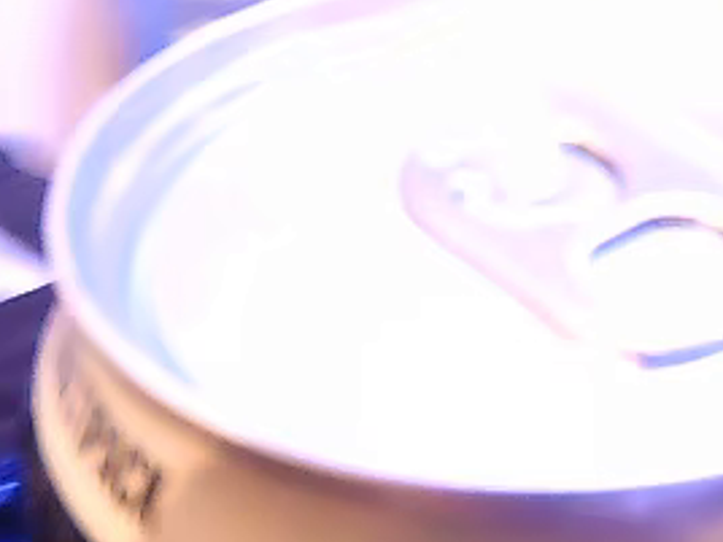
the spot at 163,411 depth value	6.2 cm
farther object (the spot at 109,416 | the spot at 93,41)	the spot at 93,41
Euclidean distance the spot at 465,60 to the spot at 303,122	1.2 cm
